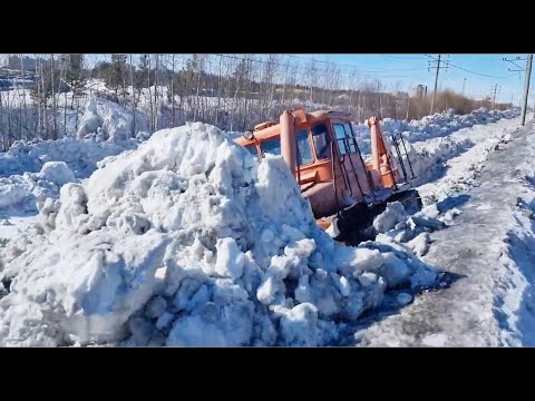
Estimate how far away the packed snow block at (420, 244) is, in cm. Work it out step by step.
Edges: (409, 248), (429, 234)
Actual size ~ 25.9 cm
Size in pixels = sqrt((429 - 409)**2 + (248 - 234)**2) = 24 px
Focal length ~ 590 px
Depth = focal length * actual size / size in pixels = 590 * 25.9 / 24 = 636.7 cm
